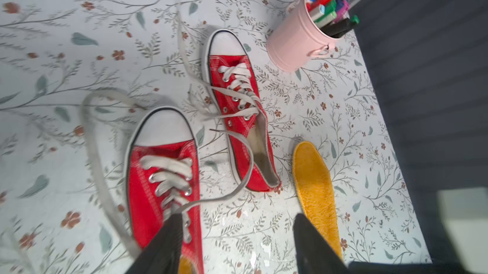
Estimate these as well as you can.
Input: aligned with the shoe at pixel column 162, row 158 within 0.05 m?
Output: No
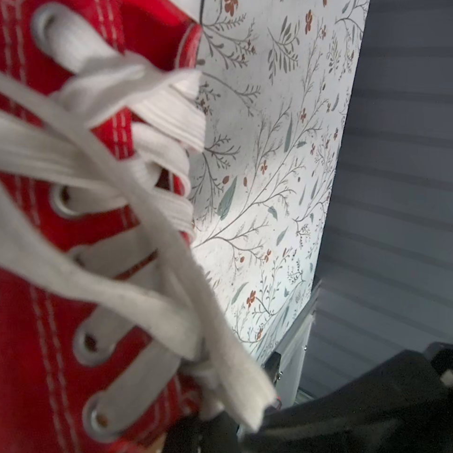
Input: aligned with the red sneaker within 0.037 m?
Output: No
